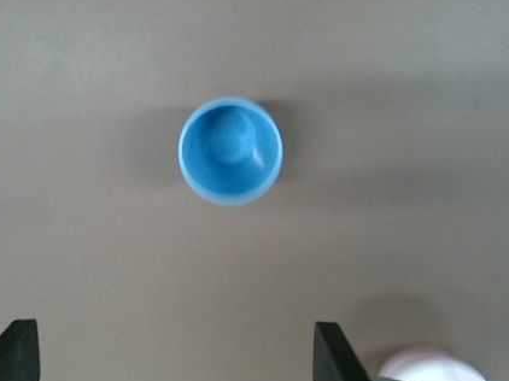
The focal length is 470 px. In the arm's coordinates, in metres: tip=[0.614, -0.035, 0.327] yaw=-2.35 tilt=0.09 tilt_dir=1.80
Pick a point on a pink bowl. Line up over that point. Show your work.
Pink bowl: pixel (436, 375)
Spot straight below the gripper: (210, 182)
Gap right in the image ≈ 0.235 m
Gap up in the image ≈ -0.207 m
Image right, in the arm's axes = (cos(yaw), sin(yaw)) = (cos(-2.35), sin(-2.35)) = (-0.703, -0.711)
Image up, in the arm's axes = (-sin(yaw), cos(yaw)) = (0.711, -0.703)
Move = gap right × image right + gap up × image up = 0.235 × (-0.703, -0.711) + (-0.207) × (0.711, -0.703) = (-0.312, -0.022) m
Target = tip + move = (0.614, -0.035) + (-0.312, -0.022) = (0.302, -0.057) m
Distance to move = √((-0.312)² + (-0.022)²) = 0.313 m
Lined up to begin with (within 0.02 m)? 0.313 ≥ 0.02, so no
